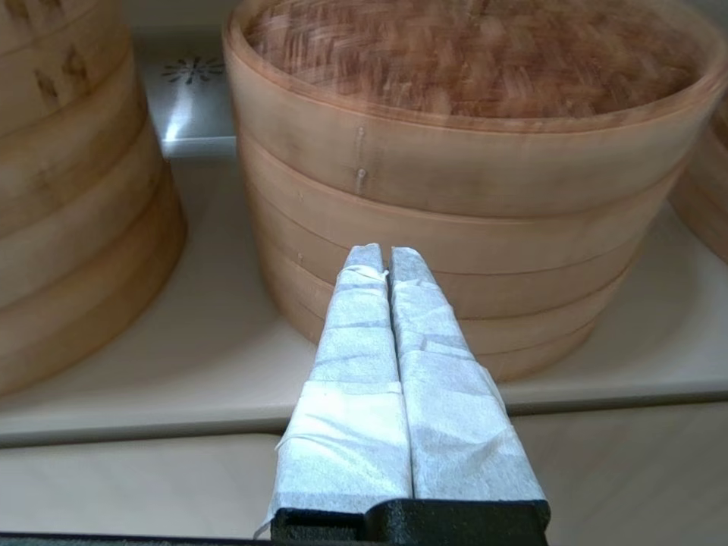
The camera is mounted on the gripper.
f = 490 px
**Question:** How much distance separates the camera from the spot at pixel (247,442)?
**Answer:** 30.8 centimetres

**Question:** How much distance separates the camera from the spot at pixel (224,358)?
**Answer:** 32.8 centimetres

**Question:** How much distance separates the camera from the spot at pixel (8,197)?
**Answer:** 23.5 centimetres

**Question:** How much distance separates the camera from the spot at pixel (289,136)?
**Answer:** 23.7 centimetres

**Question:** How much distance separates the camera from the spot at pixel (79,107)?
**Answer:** 25.4 centimetres

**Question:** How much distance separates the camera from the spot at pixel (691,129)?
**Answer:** 23.0 centimetres

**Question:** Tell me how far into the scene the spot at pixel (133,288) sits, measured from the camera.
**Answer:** 33.1 centimetres

